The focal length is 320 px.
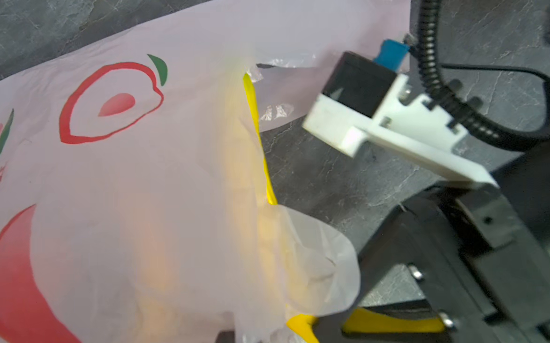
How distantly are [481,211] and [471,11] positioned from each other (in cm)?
31.0

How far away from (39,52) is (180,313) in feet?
0.946

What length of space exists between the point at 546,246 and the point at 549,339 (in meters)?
0.030

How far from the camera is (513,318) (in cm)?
12.5

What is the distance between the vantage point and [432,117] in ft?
0.517

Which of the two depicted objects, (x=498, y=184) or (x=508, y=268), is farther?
(x=498, y=184)

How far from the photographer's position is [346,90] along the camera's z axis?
16.8cm

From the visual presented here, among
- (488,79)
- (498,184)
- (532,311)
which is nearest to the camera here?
(532,311)

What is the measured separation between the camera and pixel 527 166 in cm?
14.6

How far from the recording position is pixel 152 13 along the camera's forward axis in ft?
0.940

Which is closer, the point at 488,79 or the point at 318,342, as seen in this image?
the point at 318,342

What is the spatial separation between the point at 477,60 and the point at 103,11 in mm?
370

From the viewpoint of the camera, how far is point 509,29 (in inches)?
14.26

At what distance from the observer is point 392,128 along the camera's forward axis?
0.161m

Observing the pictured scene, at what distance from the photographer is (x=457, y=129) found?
156mm

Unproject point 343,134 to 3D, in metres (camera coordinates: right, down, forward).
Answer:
(0.033, -0.017, 0.164)

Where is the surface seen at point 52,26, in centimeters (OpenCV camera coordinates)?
(-20.6, -12.6, 26.5)
